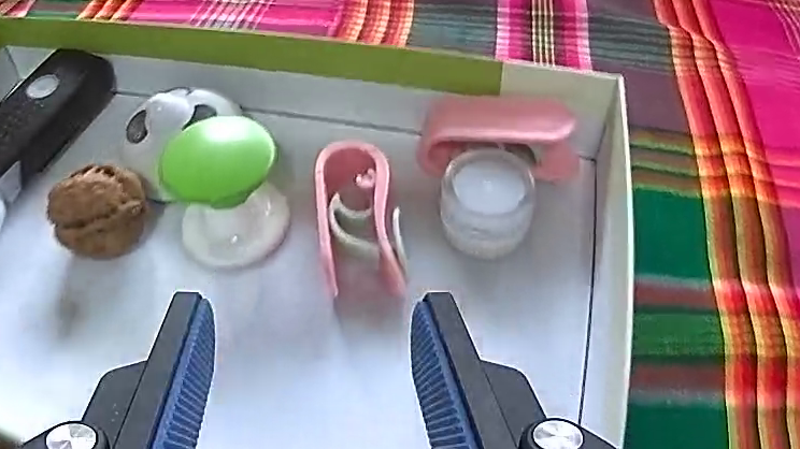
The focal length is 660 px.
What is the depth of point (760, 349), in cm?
14.7
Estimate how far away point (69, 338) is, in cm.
17.9
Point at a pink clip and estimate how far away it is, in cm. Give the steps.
Pixel: (462, 121)
Edge pixels: (420, 134), (570, 140)
Size in pixels = √((570 - 420)² + (140 - 134)²) = 150 px
True size ≈ 4.5 cm
Depth = focal length · true size / size in pixels = 660 · 4.5 / 150 = 19.8 cm
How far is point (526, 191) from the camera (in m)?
0.177
